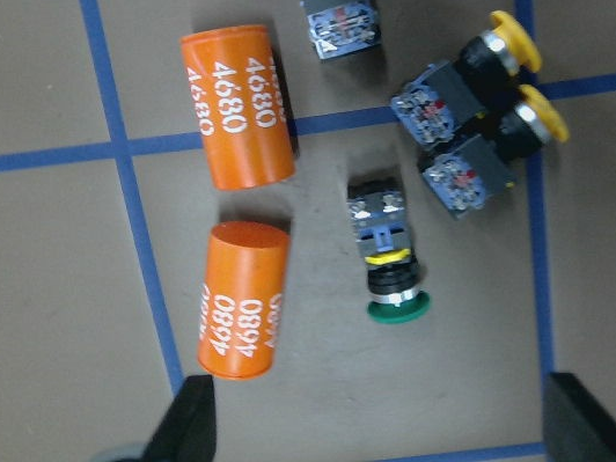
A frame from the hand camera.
Prompt: Along the line the hand is pointing, how far ahead of the fingertips does the cylinder at <229, 65> lie (cm)?
Response: 11.1 cm

Prompt: what's the in-plane offset to the cylinder at <229, 65> from the tool tip's line
Measure in cm.
Response: 6.6 cm left, 10.5 cm up

